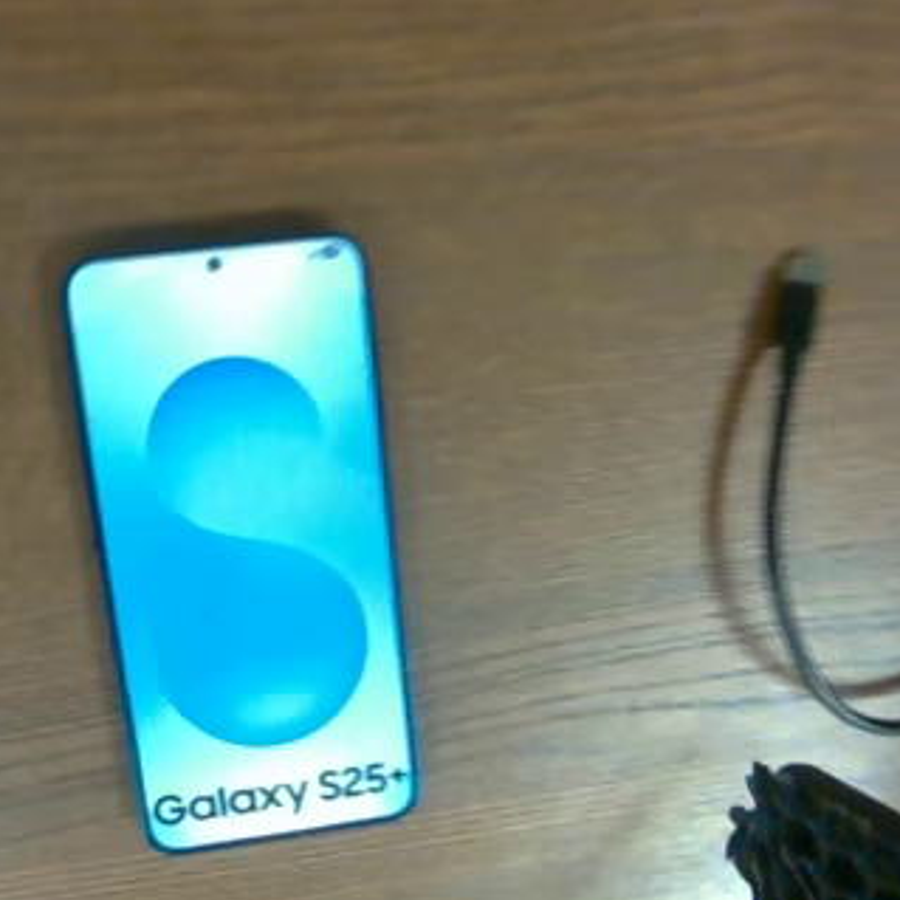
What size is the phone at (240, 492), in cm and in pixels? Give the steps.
Real span ~ 15.6 cm
Opposite edges: (210, 249), (283, 834)
Span in the image = sqrt((283 - 210)**2 + (834 - 249)**2) = 590 px
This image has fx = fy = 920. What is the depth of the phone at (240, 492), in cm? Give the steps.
Distance = focal length * real span / span in the image = 920 * 15.6 / 590 = 24.3 cm
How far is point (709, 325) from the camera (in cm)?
25.3
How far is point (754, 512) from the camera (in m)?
0.263
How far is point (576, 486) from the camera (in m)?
0.255
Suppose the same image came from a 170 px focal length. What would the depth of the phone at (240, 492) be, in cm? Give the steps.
Distance = focal length * real span / span in the image = 170 * 15.6 / 590 = 4.5 cm
